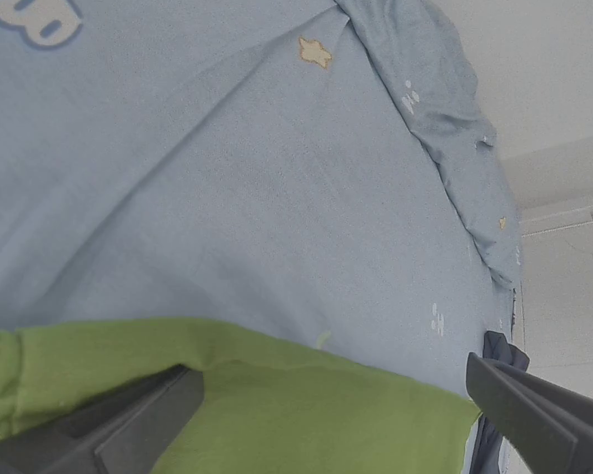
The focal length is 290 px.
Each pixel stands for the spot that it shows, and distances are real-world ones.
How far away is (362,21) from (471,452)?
652mm

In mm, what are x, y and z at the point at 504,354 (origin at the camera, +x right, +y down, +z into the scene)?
(369, 222, 421)

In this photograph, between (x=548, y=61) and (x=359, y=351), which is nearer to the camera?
(x=359, y=351)

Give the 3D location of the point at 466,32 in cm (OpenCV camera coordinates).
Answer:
(71.0, -88.8, 93.2)

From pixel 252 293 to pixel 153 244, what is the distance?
5.1 cm

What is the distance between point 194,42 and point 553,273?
1218 mm

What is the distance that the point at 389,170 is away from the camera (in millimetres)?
271

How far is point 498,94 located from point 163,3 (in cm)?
152.2

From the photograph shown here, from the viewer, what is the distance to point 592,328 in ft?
1.993

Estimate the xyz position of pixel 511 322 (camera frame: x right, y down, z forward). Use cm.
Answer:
(69.7, 29.3, 77.2)

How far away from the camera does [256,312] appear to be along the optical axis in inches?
5.43

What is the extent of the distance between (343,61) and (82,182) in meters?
0.244

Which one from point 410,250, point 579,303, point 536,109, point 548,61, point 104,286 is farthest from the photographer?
point 536,109

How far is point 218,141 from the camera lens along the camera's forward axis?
0.136 m

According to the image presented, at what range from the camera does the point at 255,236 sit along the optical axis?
145 mm

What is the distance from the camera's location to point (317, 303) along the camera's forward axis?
0.552 feet

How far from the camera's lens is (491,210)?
479mm

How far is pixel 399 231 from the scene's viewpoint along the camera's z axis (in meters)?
0.265

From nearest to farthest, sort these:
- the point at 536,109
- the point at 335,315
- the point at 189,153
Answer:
the point at 189,153 < the point at 335,315 < the point at 536,109

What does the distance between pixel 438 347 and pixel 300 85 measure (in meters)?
0.304

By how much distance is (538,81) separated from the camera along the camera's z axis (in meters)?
0.942

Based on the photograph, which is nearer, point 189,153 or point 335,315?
point 189,153

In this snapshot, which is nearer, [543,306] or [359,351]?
[359,351]
